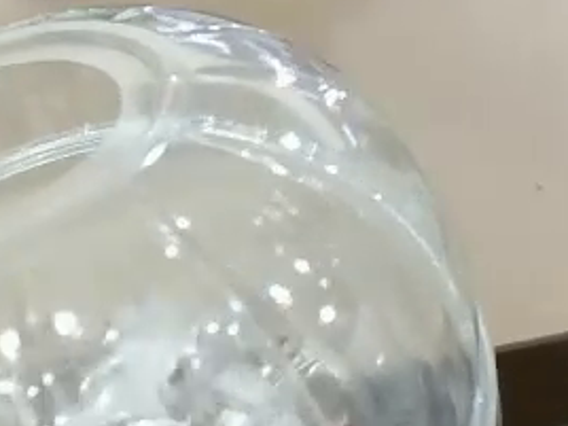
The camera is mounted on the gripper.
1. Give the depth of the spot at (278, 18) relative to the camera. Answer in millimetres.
479 millimetres
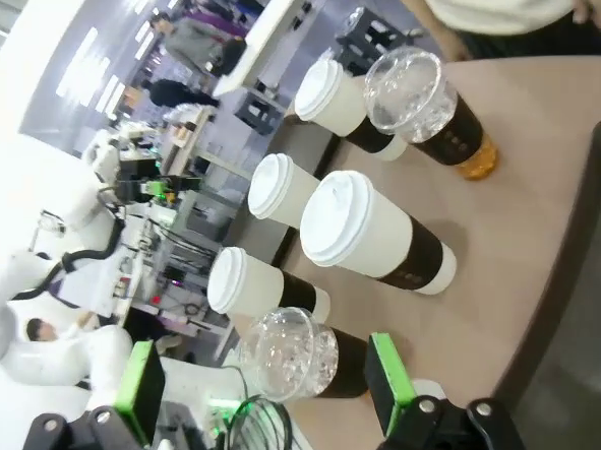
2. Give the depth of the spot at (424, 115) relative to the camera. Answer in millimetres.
312 millimetres
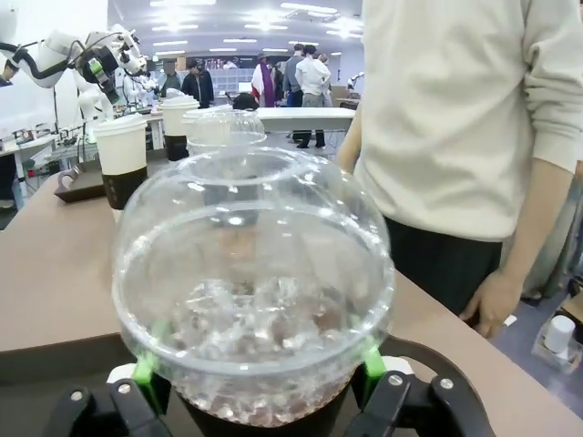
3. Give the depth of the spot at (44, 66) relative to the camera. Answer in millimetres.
572 millimetres
